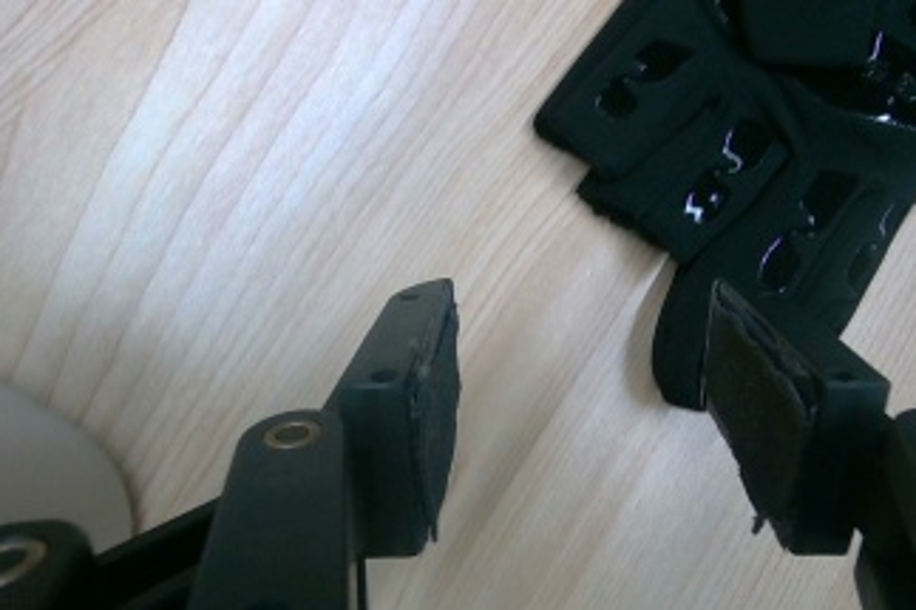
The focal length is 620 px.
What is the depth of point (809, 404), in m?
0.078
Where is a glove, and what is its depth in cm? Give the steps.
Position in the image: (755, 117)
Endpoints: (597, 40), (895, 227)
Apparent size = sqrt((895 - 597)**2 + (227 - 40)**2) = 352 px
Physical size ~ 9.3 cm
Depth = focal length * physical size / apparent size = 620 * 9.3 / 352 = 16.4 cm
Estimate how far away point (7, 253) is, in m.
0.145
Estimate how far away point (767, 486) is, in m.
0.088
